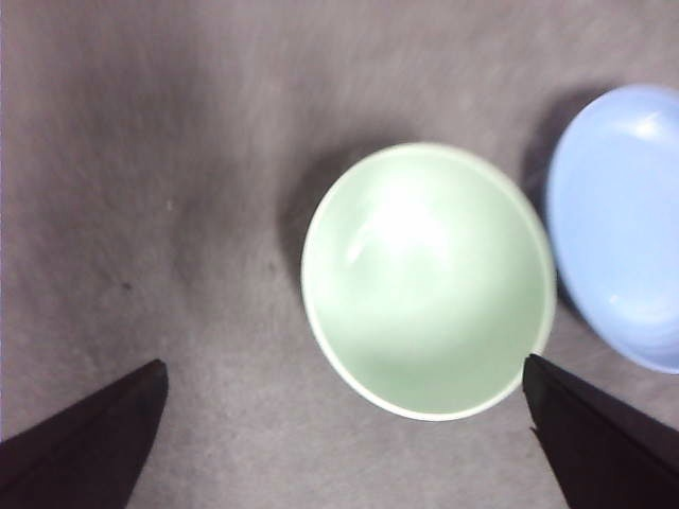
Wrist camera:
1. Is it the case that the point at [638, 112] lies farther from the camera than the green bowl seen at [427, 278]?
yes
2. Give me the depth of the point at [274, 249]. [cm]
Estimated at 26.9 centimetres.
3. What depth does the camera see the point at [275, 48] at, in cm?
The camera is 28.7 centimetres from the point at [275, 48].
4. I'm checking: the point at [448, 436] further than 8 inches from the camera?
yes
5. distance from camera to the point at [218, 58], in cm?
About 27.5 centimetres from the camera.
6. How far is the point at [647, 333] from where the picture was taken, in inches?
Roughly 12.9 inches.
